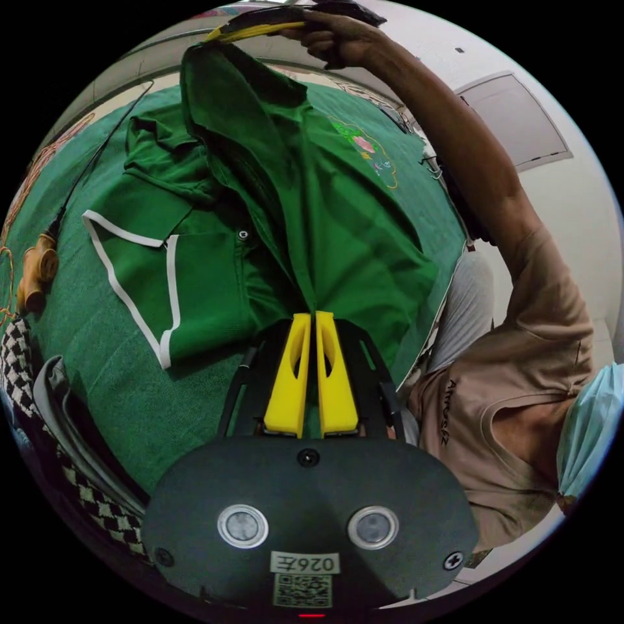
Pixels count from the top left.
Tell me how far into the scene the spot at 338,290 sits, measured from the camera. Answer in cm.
I'd estimate 21.7 cm.

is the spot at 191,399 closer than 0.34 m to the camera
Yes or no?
yes

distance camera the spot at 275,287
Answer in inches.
Roughly 7.3 in.

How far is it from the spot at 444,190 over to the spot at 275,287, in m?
Looks like 0.911 m.

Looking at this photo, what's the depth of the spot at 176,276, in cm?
That's 14.1 cm.

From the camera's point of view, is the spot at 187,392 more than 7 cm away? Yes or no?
yes

